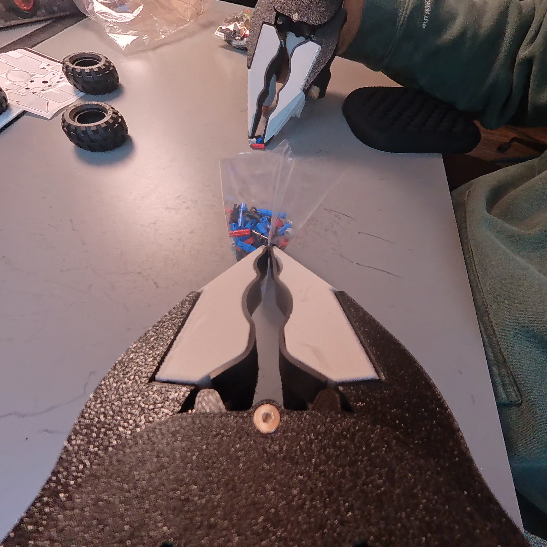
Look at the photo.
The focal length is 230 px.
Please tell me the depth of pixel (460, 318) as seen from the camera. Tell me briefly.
Somewhere near 0.193 metres.
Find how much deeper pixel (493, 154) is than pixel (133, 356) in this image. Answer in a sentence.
Pixel (493, 154) is 1.509 metres farther back.
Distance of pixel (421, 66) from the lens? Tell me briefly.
Roughly 0.297 metres from the viewpoint.
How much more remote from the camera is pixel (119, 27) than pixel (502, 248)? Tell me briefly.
About 0.139 metres further away.
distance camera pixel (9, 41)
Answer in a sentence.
It's roughly 0.322 metres from the lens.
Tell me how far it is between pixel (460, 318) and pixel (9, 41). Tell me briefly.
Close to 0.653 metres.
